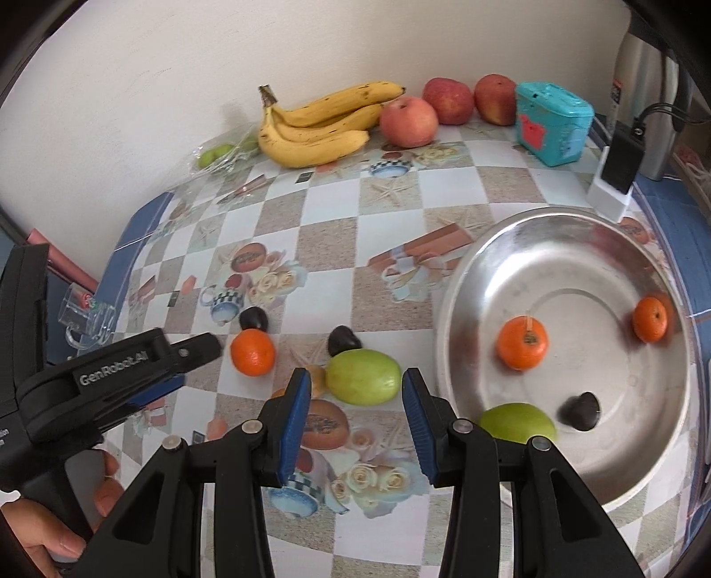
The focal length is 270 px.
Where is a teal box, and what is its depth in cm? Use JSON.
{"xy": [554, 121], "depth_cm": 17.4}
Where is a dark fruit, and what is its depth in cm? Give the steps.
Position in the image: (341, 340)
Edges: (327, 343), (355, 335)
Size in pixels = √((355 - 327)² + (343 - 335)²) = 29 px
Physical size ≈ 2.2 cm
Depth = focal length · physical size / size in pixels = 270 · 2.2 / 29 = 20.5 cm
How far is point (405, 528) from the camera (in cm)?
14.1
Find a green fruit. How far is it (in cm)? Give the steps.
Position in the image: (359, 376)
Edges: (363, 349), (363, 405)
Size in pixels = 405 - 349 = 56 px
Physical size ≈ 3.7 cm
Depth = focal length · physical size / size in pixels = 270 · 3.7 / 56 = 17.8 cm
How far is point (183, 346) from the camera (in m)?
0.136
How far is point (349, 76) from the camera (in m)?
0.316
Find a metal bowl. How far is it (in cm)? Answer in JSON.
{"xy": [566, 267], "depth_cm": 18.0}
